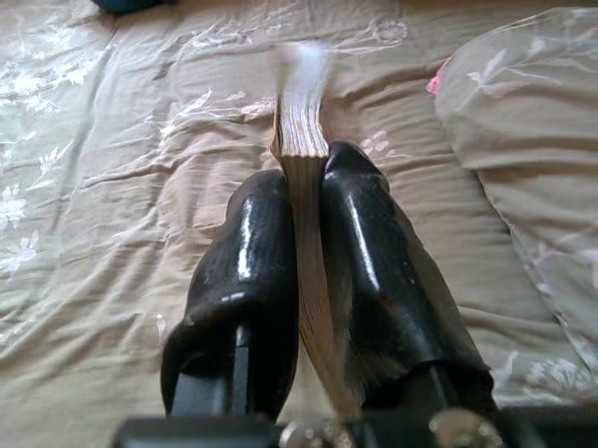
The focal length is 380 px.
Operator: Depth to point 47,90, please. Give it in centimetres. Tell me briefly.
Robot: In this image, the depth of point 47,90 is roughly 74.2 cm.
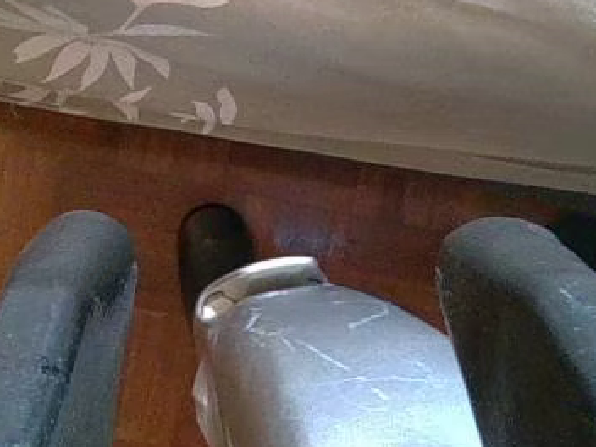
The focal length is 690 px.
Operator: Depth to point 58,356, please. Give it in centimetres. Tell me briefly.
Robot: In this image, the depth of point 58,356 is roughly 6.3 cm.
